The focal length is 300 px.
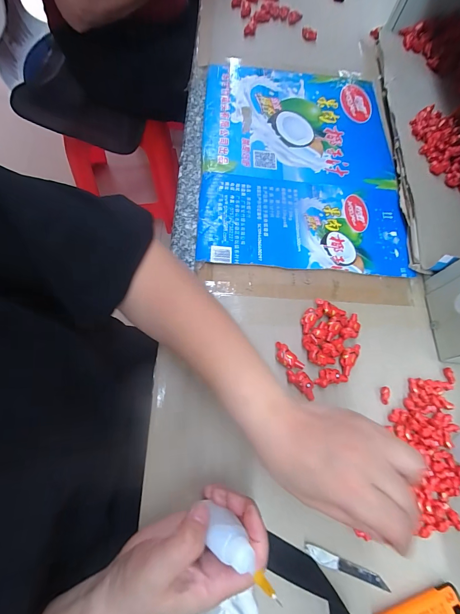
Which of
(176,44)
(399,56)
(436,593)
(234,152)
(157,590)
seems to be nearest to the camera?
(157,590)

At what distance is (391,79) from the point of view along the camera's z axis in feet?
1.732

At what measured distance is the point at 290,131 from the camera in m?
0.478

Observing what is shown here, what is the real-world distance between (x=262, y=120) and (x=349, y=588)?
1.932 ft

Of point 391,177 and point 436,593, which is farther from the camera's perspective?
point 391,177

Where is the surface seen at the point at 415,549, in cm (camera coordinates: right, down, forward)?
(18.0, 23.4, 29.0)

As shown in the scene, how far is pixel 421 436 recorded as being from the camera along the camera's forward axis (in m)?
0.314

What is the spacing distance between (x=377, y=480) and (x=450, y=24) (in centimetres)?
81.2

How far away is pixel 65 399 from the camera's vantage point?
9.41 inches

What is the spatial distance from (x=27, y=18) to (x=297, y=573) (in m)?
1.519

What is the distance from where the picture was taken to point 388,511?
181 mm

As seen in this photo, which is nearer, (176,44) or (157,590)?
(157,590)

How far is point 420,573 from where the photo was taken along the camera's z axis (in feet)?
0.917

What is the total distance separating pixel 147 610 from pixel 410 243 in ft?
1.515

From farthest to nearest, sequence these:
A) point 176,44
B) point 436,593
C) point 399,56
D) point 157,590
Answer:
point 176,44 → point 399,56 → point 436,593 → point 157,590

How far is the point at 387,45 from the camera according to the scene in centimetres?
57.5

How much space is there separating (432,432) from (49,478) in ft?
1.176

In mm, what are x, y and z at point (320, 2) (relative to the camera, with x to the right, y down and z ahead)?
(252, -845, 833)

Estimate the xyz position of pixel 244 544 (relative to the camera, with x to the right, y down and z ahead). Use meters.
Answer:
(0.010, 0.163, 0.206)

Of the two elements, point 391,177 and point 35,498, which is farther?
point 391,177

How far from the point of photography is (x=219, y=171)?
431 mm

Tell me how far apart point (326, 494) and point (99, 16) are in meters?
0.831

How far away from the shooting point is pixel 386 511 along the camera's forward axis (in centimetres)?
18.0
